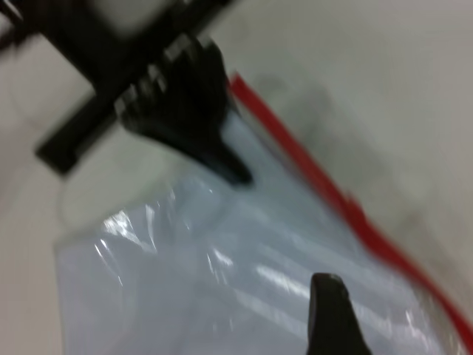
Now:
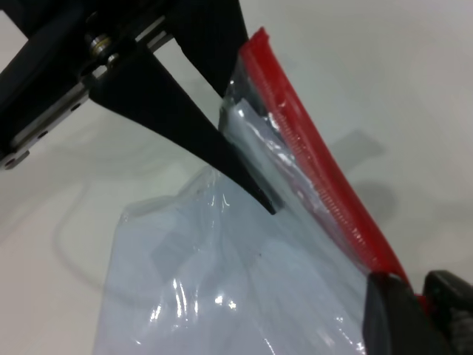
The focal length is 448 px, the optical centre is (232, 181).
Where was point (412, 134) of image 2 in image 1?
[370, 119]
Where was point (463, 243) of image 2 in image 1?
[416, 214]
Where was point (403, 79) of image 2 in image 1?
[361, 66]
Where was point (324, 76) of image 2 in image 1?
[291, 65]
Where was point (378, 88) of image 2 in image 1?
[339, 75]
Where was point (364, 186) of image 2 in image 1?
[332, 168]
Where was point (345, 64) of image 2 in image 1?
[309, 53]
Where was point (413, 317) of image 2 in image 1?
on the gripper
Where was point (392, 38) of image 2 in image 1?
[350, 26]
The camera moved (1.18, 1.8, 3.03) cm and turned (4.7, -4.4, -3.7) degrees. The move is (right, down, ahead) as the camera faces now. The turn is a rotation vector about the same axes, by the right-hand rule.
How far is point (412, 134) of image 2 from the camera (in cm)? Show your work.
In image 1: (370, 119)
Lens distortion: small
Without the rotation = (370, 119) rotated by (-4.7, 4.4, 3.7) degrees = (410, 165)
Parallax in y = 165 - 134 = 31 px
Pixels from centre = 165 - 181 = -16 px
Depth = (focal length * move down - pixels from centre * move ahead) / parallax = (448 * 1.8 - (-16) * 3.03) / 31 = (806.4 - (-48.48)) / 31 = 854.88 / 31 = 27.6 cm
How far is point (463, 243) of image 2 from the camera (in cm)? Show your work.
In image 1: (416, 214)
Lens distortion: small
Without the rotation = (416, 214) rotated by (-4.7, 4.4, 3.7) degrees = (456, 267)
Parallax in y = 267 - 243 = 24 px
Pixels from centre = 267 - 181 = 86 px
Depth = (focal length * move down - pixels from centre * move ahead) / parallax = (448 * 1.8 - 86 * 3.03) / 24 = (806.4 - 260.58) / 24 = 545.82 / 24 = 22.7 cm
